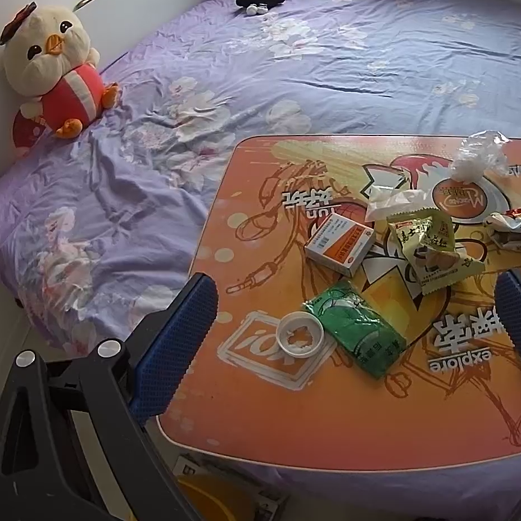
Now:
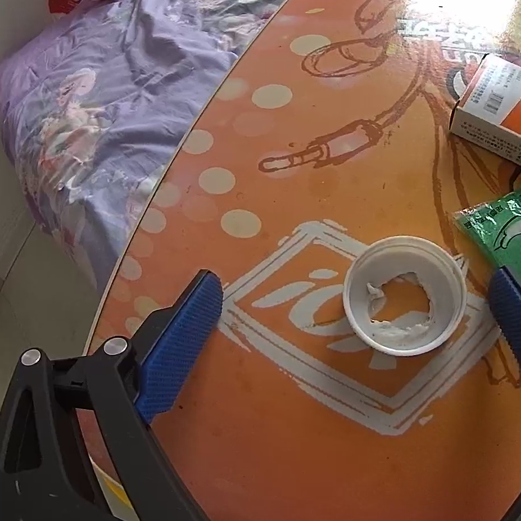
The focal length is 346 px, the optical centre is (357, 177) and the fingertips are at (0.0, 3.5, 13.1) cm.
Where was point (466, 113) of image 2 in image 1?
[311, 253]
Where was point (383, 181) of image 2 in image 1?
[279, 291]
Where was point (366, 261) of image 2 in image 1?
[285, 324]
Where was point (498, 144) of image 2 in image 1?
[327, 264]
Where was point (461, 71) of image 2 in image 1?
[315, 223]
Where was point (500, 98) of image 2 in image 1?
[327, 239]
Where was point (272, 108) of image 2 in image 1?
[225, 262]
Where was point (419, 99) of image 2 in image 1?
[294, 246]
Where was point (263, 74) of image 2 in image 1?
[217, 242]
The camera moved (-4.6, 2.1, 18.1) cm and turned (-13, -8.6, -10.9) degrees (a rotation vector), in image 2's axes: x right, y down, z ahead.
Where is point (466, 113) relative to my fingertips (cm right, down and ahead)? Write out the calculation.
Match in image 1: (311, 253)
Lens distortion: small
Without the rotation = (311, 253) rotated by (13, 8.6, 10.9) degrees = (358, 168)
Disparity in x = 358 - 466 = -108 px
Pixels from centre = 358 - 357 = 1 px
Depth = (focal length * move right - pixels from centre * move ahead) / disparity = (346 * (-4.6) - 1 * 18.1) / (-108) = (-1591.6 - 18.1) / (-108) = -1609.7 / (-108) = 14.9 cm
Right of the camera: about 4.9 cm
Down from the camera: about -2.9 cm
Offset = (right, down, depth) - fingertips = (4.9, -2.9, 14.9) - (0.0, 3.5, 13.1) = (4.9, -6.4, 1.8) cm
Between the fingers? no
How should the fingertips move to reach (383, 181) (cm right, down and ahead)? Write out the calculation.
Match in image 1: (279, 291)
Lens distortion: too large to triangulate
Depth: about 13.8 cm
Right of the camera = (x - centre x) * depth / focal length = (383 - 357) * 13.8 / 346 = 1.0 cm
Down from the camera = (y - centre y) * depth / focal length = (181 - 177) * 13.8 / 346 = 0.2 cm
Offset = (right, down, depth) - fingertips = (1.0, 0.2, 13.8) - (0.0, 3.5, 13.1) = (1.0, -3.3, 0.7) cm
Between the fingers? no
